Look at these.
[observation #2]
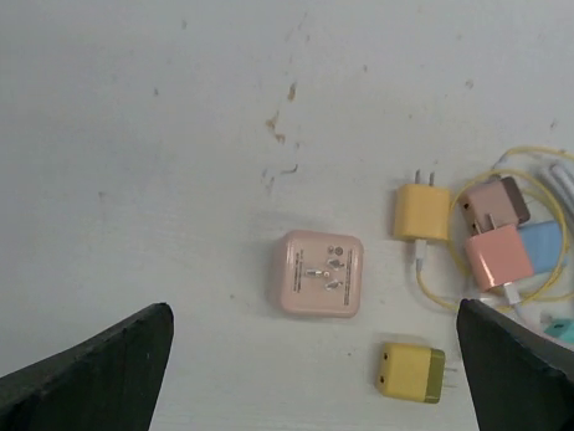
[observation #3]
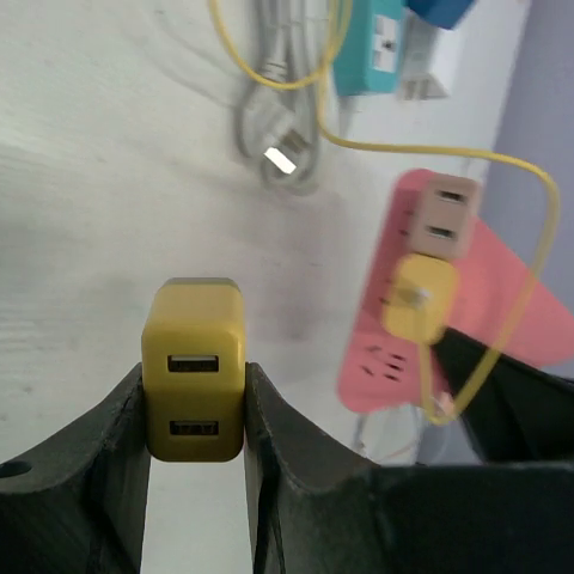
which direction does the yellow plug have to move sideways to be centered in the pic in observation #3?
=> right
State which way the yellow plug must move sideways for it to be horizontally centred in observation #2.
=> left
